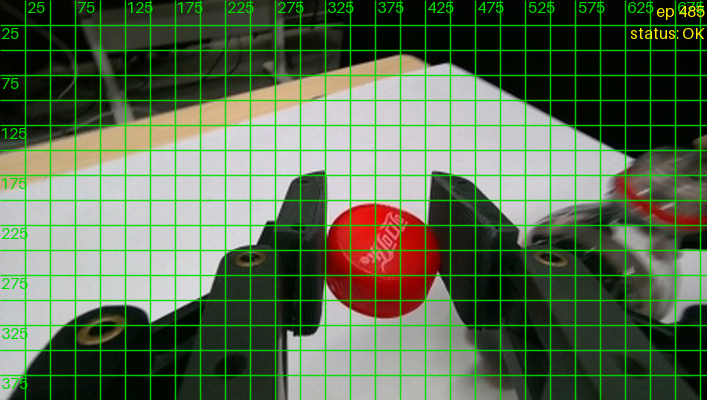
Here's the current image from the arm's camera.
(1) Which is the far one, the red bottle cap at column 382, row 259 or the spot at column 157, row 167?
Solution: the spot at column 157, row 167
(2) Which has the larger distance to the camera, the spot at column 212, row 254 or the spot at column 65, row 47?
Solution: the spot at column 65, row 47
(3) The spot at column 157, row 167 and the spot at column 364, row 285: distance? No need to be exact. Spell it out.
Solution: fourteen inches
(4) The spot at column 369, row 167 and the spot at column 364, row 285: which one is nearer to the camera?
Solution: the spot at column 364, row 285
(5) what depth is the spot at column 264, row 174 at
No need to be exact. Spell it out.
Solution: fifteen inches
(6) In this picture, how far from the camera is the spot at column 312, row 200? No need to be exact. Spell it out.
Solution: four inches
